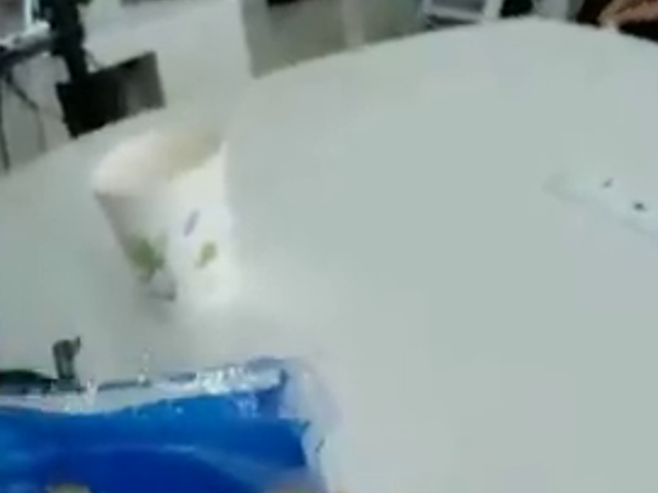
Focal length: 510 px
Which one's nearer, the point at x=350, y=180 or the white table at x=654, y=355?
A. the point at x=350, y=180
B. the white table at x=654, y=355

B. the white table at x=654, y=355

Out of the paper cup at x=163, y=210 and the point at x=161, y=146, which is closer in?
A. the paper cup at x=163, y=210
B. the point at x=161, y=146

A. the paper cup at x=163, y=210

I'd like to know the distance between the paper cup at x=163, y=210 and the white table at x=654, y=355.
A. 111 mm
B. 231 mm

B. 231 mm

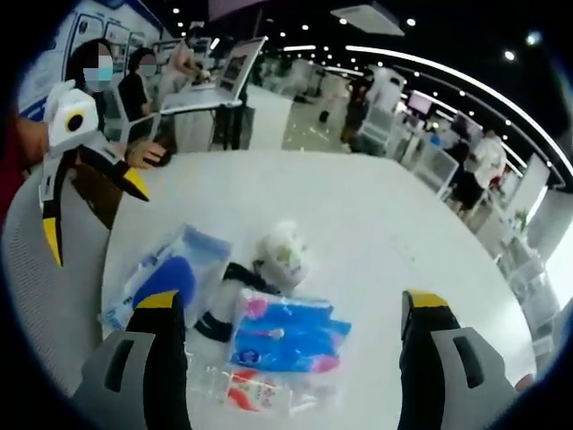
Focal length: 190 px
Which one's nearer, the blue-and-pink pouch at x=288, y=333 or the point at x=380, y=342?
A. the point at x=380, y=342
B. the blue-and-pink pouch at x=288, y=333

B. the blue-and-pink pouch at x=288, y=333

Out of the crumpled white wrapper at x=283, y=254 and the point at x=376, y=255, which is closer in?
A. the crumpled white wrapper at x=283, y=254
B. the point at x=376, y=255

A. the crumpled white wrapper at x=283, y=254

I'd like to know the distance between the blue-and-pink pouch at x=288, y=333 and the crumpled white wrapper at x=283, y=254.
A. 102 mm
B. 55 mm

A. 102 mm

